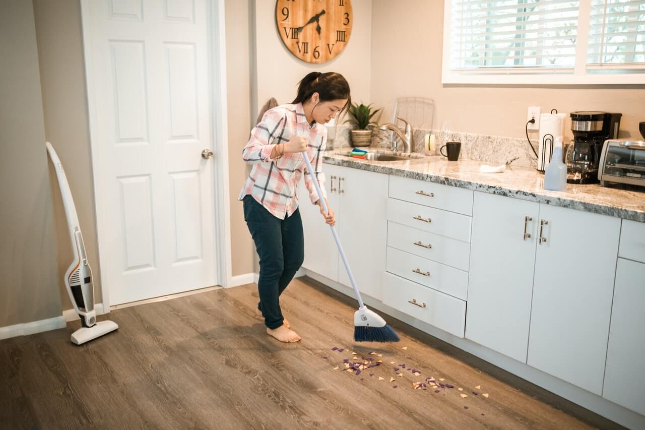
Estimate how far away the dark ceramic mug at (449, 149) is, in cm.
340.2
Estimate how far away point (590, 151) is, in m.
2.646
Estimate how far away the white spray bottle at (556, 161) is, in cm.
246.5
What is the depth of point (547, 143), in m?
2.854
